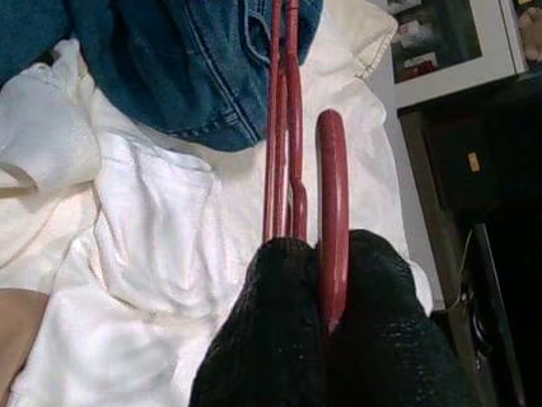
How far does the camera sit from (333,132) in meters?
0.09

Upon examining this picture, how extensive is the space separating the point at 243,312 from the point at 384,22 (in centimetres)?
71.4

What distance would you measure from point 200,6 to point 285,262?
0.22m

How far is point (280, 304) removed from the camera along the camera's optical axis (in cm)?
6.9

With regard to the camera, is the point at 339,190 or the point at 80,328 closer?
the point at 339,190

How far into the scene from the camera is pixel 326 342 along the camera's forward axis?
71 mm

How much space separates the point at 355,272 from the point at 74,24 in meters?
0.27

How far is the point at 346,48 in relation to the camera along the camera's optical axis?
2.100 ft

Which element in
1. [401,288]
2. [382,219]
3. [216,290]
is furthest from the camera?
[382,219]

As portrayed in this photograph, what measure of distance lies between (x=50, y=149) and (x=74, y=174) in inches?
0.73

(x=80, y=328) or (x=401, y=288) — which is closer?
(x=401, y=288)

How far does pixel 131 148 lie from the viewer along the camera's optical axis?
0.30m

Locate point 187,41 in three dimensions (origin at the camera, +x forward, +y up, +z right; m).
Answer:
(0.274, 0.087, -0.045)

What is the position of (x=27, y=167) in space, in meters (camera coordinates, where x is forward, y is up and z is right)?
(0.229, 0.016, -0.109)

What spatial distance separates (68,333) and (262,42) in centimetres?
19.3

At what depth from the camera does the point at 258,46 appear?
0.981 ft

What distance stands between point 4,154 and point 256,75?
14.8 centimetres

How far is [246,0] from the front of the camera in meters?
0.28

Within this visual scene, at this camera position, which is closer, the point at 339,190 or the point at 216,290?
the point at 339,190

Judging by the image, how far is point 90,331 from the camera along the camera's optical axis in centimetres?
26.7

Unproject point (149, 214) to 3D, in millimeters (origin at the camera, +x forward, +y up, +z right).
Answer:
(301, -6, -71)

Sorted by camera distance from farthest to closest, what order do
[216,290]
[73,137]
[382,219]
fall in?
[382,219] > [216,290] > [73,137]

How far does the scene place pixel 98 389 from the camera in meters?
0.27
